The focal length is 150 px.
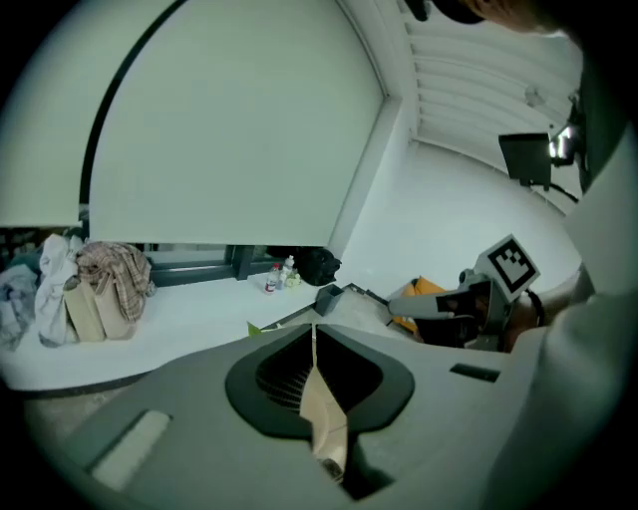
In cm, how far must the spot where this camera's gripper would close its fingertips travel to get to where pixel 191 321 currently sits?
78.4

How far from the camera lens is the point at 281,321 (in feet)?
3.903

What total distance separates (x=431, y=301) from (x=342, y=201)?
4.769 ft

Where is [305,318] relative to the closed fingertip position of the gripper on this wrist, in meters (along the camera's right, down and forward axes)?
(-0.118, 0.617, 1.321)

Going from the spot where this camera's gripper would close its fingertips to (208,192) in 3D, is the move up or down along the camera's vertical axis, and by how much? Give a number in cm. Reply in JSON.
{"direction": "up", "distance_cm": 31.9}

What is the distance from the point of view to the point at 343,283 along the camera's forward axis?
2.068 metres

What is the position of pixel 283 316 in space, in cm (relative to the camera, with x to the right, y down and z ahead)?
(-27.3, 54.0, 118.0)

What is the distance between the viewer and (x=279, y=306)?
1063 millimetres

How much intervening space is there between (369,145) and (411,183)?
112.5 centimetres

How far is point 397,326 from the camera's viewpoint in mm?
1747

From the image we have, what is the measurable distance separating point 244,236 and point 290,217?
35.4 centimetres

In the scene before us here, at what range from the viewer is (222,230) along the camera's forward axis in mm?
706

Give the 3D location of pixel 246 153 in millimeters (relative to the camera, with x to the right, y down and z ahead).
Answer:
(-336, -472, 616)

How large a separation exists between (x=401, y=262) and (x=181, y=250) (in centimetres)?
260.3

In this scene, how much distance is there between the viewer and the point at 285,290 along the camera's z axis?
1097 mm

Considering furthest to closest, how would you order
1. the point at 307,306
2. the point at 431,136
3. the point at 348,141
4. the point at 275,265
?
the point at 431,136 > the point at 307,306 > the point at 348,141 > the point at 275,265

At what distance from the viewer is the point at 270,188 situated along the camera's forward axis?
81.6cm

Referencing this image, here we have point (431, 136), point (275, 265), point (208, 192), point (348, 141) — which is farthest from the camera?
point (431, 136)

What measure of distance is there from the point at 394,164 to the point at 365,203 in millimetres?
870

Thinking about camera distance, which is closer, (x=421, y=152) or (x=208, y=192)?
(x=208, y=192)

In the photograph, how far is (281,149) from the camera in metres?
0.743

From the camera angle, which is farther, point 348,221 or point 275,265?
point 348,221

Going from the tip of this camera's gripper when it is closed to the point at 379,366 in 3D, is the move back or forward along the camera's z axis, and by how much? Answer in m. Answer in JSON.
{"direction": "back", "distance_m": 0.053}

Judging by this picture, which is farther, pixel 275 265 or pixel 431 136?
pixel 431 136

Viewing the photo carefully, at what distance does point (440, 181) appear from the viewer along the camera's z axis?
1.806 metres

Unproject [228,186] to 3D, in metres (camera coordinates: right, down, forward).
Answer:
(-0.419, -0.310, 0.631)

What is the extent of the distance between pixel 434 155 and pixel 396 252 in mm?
1708
